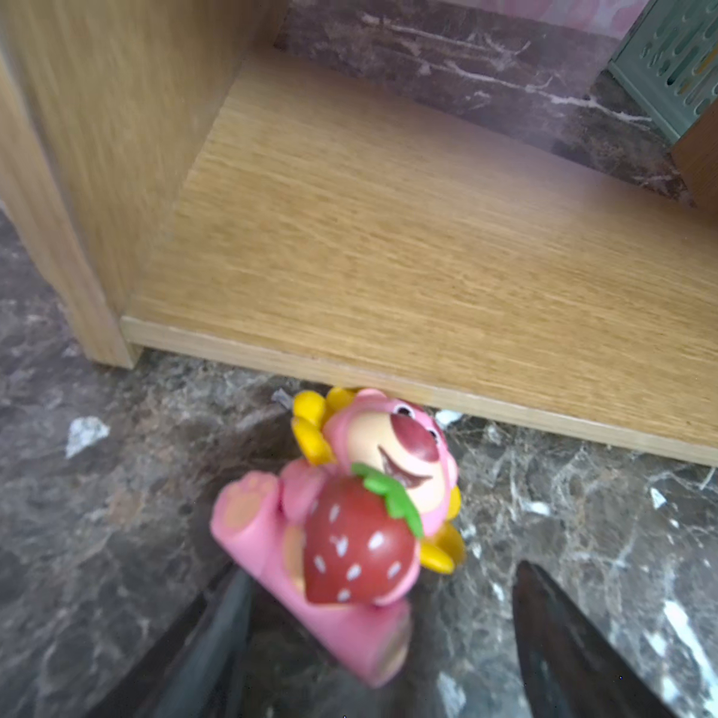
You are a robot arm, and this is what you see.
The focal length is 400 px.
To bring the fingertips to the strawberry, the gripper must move 6 mm left, 31 mm up and 9 mm back.
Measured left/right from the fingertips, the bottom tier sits 22 mm right.
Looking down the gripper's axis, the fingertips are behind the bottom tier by 90 mm.
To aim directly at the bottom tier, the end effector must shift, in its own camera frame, up.
